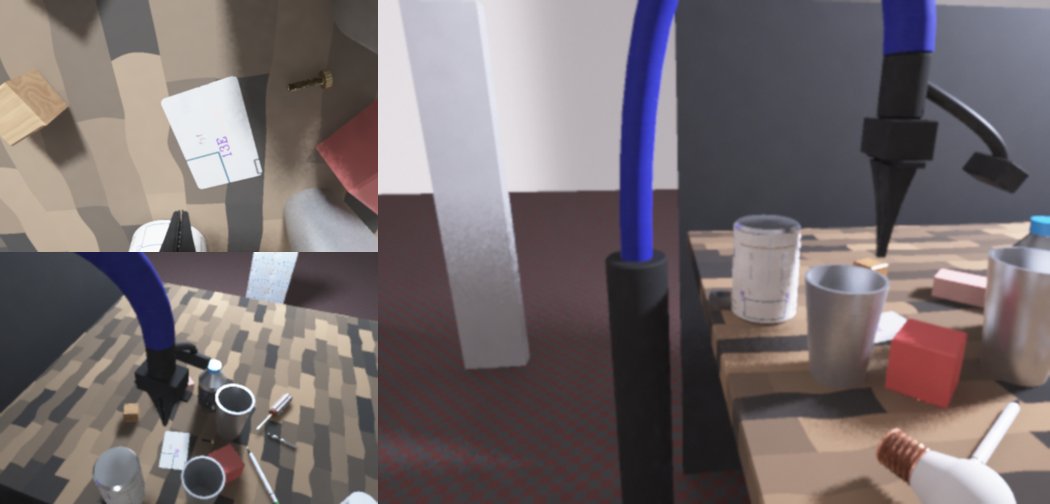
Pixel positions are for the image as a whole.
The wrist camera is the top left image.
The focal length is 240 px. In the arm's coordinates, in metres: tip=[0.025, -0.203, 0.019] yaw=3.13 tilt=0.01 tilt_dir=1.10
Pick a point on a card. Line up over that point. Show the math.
Card: pixel (214, 133)
Where the gripper would land: (187, 138)
Gap right in the picture ≈ 0.019 m
Gap up in the picture ≈ 0.004 m
Picture right, in the arm's axes = (cos(yaw), sin(yaw)) = (cos(3.13), sin(3.13)) = (-1.000, 0.012)
Picture up, in the arm's axes = (-sin(yaw), cos(yaw)) = (-0.012, -1.000)
Move = gap right × picture right + gap up × picture up = 0.019 × (-1.000, 0.012) + 0.004 × (-0.012, -1.000) = (-0.019, -0.004) m
Goal = tip + move = (0.025, -0.203) + (-0.019, -0.004) = (0.006, -0.207) m
Length of the move = √((-0.019)² + (-0.004)²) = 0.019 m
Lined up already (within 0.02 m)? 0.019 < 0.02, so yes
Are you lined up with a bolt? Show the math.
Bolt: pixel (320, 79)
Where the gripper would land: (187, 138)
Gap right in the picture ≈ 0.081 m
Gap up in the picture ≈ 0.048 m
Picture right, in the arm's axes = (cos(yaw), sin(yaw)) = (cos(3.13), sin(3.13)) = (-1.000, 0.012)
Picture up, in the arm's axes = (-sin(yaw), cos(yaw)) = (-0.012, -1.000)
Move = gap right × picture right + gap up × picture up = 0.081 × (-1.000, 0.012) + 0.048 × (-0.012, -1.000) = (-0.082, -0.047) m
Goal = tip + move = (0.025, -0.203) + (-0.082, -0.047) = (-0.057, -0.250) m
Length of the move = √((-0.082)² + (-0.047)²) = 0.095 m
Lined up (within 0.02 m)? 0.095 ≥ 0.02, so no
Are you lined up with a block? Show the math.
Block: pixel (20, 107)
Where the gripper would land: (187, 138)
Gap right in the picture ≈ -0.096 m
Gap up in the picture ≈ 0.038 m
Picture right, in the arm's axes = (cos(yaw), sin(yaw)) = (cos(3.13), sin(3.13)) = (-1.000, 0.012)
Picture up, in the arm's axes = (-sin(yaw), cos(yaw)) = (-0.012, -1.000)
Move = gap right × picture right + gap up × picture up = -0.096 × (-1.000, 0.012) + 0.038 × (-0.012, -1.000) = (0.096, -0.039) m
Goal = tip + move = (0.025, -0.203) + (0.096, -0.039) = (0.121, -0.242) m
Length of the move = √(0.096² + (-0.039)²) = 0.104 m
Lined up (within 0.02 m)? 0.104 ≥ 0.02, so no
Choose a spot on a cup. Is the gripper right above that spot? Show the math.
Cup: pixel (333, 239)
Where the gripper would land: (187, 138)
Gap right in the picture ≈ 0.096 m
Gap up in the picture ≈ -0.044 m
Picture right, in the arm's axes = (cos(yaw), sin(yaw)) = (cos(3.13), sin(3.13)) = (-1.000, 0.012)
Picture up, in the arm's axes = (-sin(yaw), cos(yaw)) = (-0.012, -1.000)
Move = gap right × picture right + gap up × picture up = 0.096 × (-1.000, 0.012) + (-0.044) × (-0.012, -1.000) = (-0.095, 0.045) m
Goal = tip + move = (0.025, -0.203) + (-0.095, 0.045) = (-0.070, -0.158) m
Length of the move = √((-0.095)² + 0.045²) = 0.105 m
Lined up (within 0.02 m)? 0.105 ≥ 0.02, so no
